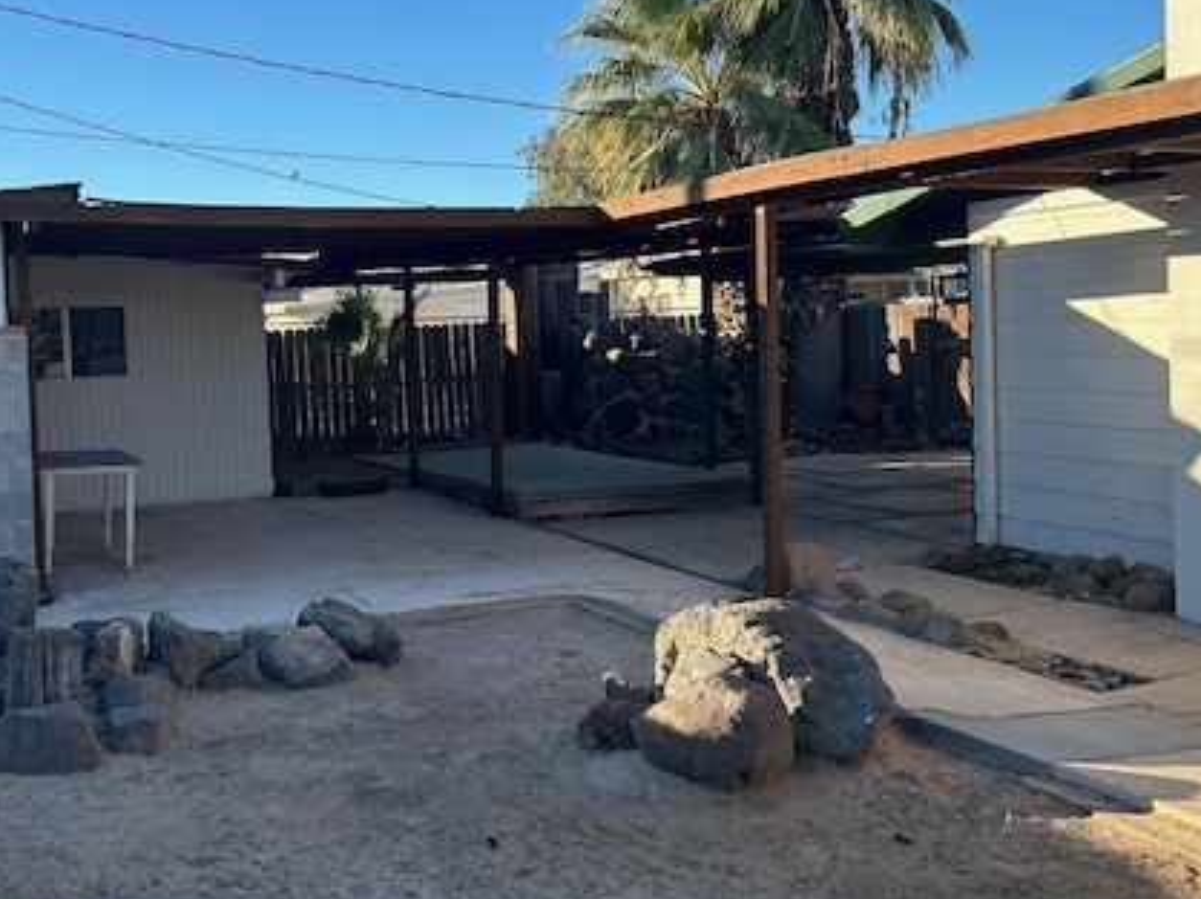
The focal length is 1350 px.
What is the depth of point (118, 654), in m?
6.145
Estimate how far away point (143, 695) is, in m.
5.789
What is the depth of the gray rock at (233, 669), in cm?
636.5
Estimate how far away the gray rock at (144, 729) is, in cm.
544.9
